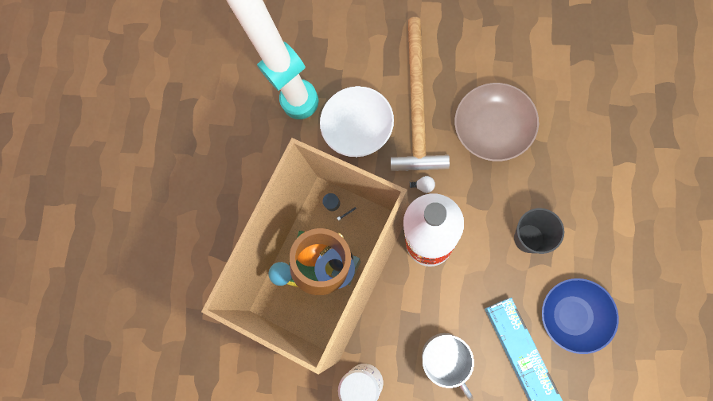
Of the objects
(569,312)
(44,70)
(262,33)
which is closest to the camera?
(262,33)

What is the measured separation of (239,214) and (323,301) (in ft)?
0.781

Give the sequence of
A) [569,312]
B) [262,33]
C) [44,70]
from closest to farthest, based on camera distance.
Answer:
[262,33]
[569,312]
[44,70]

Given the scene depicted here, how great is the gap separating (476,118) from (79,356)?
2.920 feet

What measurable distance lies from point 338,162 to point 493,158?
1.089 feet

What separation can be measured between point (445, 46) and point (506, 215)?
1.184ft

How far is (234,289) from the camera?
90.4 cm

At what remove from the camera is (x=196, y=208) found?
43.08 inches

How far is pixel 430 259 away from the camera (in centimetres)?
89.9

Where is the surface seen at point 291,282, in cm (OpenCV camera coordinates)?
(-11.3, 14.3, 95.7)

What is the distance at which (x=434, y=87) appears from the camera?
3.589 ft

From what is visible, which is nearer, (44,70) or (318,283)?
(318,283)

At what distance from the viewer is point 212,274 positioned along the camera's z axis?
1.064m

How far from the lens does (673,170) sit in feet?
3.325

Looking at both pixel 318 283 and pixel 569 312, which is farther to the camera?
pixel 569 312

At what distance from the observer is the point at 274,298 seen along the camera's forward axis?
1.039m

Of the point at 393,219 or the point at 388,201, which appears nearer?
the point at 393,219

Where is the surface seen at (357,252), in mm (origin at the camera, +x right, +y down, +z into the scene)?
(2, 98, 1041)

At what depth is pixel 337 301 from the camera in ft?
3.367

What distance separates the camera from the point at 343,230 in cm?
105.2

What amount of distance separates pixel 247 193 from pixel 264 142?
0.110m

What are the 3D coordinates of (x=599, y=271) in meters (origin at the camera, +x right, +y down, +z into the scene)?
(0.437, 0.128, 0.991)

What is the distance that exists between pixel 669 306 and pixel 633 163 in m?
0.264
